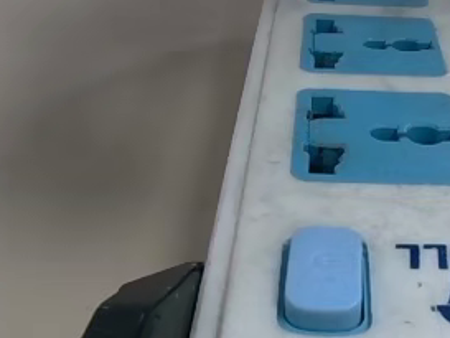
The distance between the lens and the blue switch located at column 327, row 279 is 9.0 cm.
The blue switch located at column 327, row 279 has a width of 1.3 cm.
